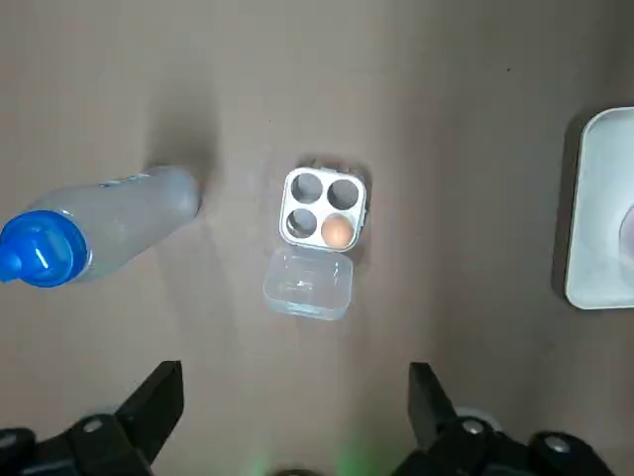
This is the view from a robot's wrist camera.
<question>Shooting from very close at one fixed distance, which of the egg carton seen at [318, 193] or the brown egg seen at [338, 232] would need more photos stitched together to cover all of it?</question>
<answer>The egg carton.</answer>
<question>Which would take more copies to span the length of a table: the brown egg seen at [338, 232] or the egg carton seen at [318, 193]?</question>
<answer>The brown egg.</answer>
